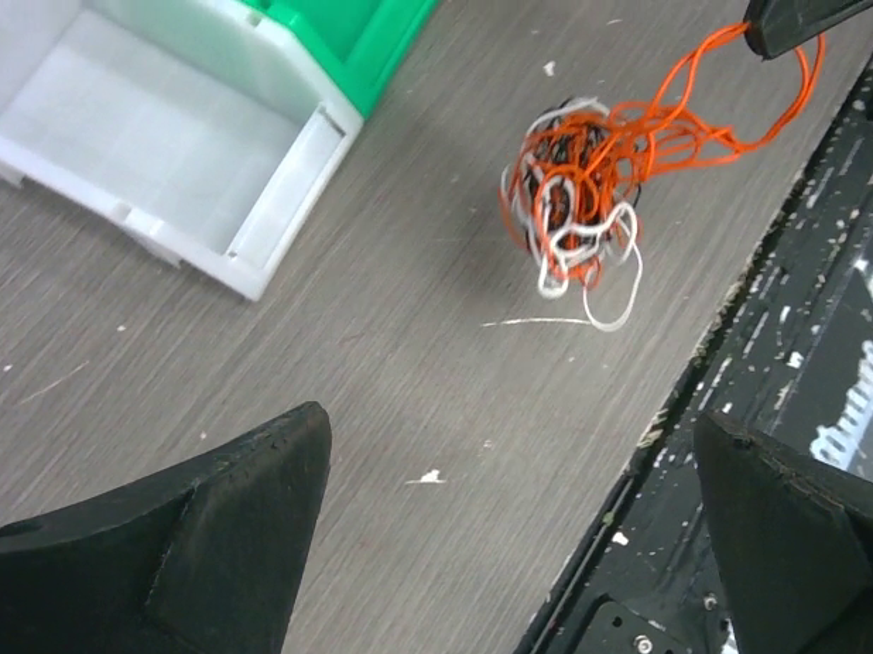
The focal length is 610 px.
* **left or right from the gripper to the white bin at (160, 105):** left
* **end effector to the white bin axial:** 10 inches
